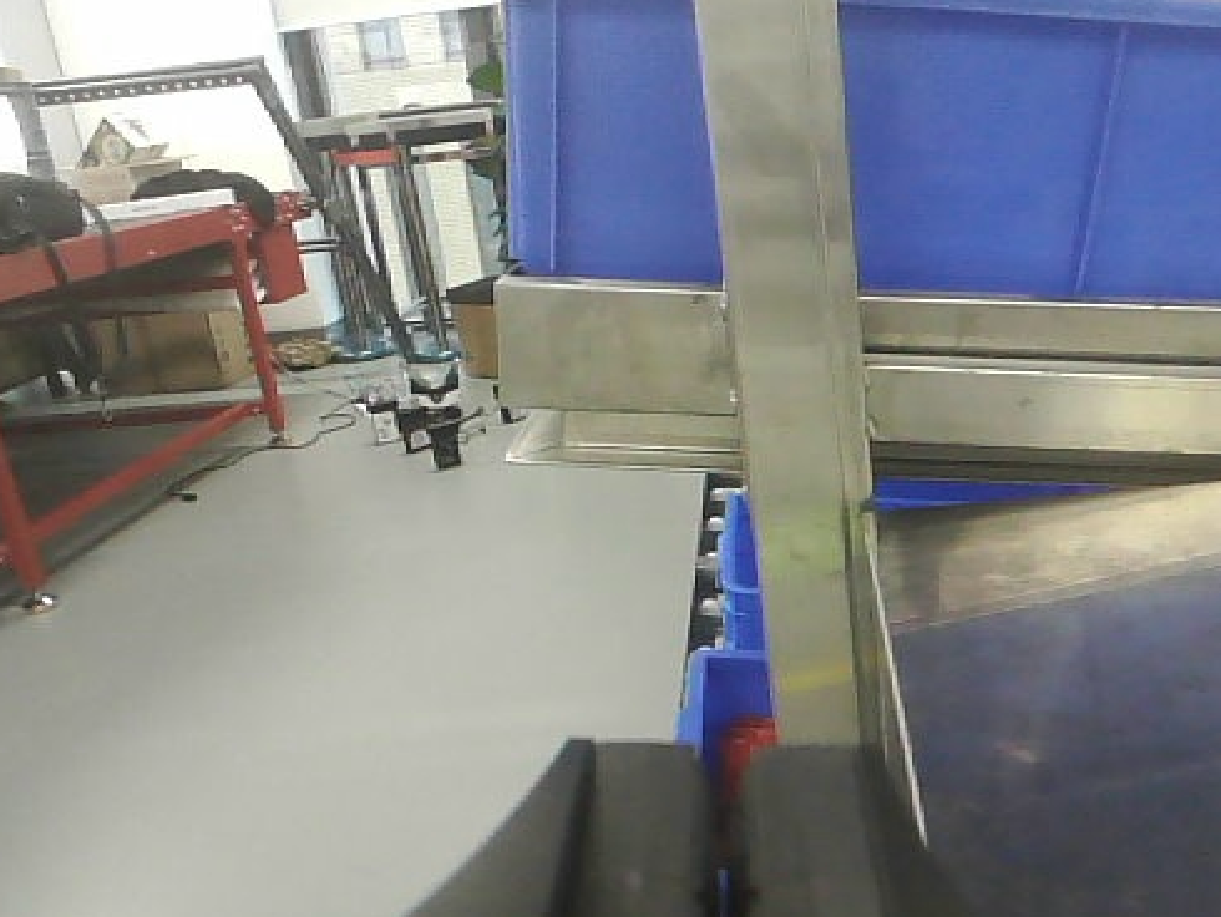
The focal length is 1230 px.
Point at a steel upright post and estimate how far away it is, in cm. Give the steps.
Location: (788, 367)
Opposite edges: (737, 375), (864, 362)
Size in pixels = √((864 − 737)² + (375 − 362)²) = 128 px
Physical size ≈ 6.2 cm
Depth = focal length × physical size / size in pixels = 1230 × 6.2 / 128 = 59.6 cm
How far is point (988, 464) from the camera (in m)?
0.649
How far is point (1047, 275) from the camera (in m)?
0.670
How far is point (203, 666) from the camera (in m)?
2.152
